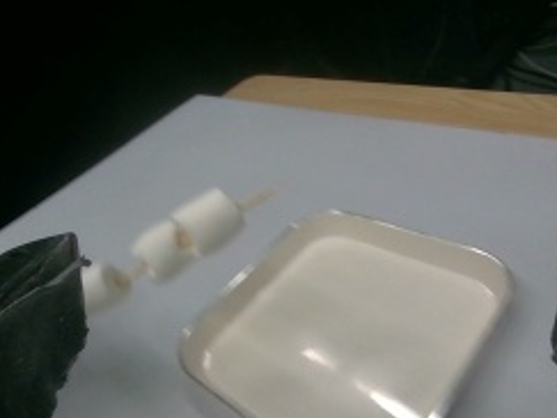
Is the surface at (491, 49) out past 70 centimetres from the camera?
yep
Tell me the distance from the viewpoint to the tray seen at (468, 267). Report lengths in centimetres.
28.5 centimetres
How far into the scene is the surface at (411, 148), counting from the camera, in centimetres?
41.6 centimetres
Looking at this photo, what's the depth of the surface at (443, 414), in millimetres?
227 millimetres
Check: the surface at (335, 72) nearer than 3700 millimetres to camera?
yep
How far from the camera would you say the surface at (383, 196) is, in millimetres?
376 millimetres
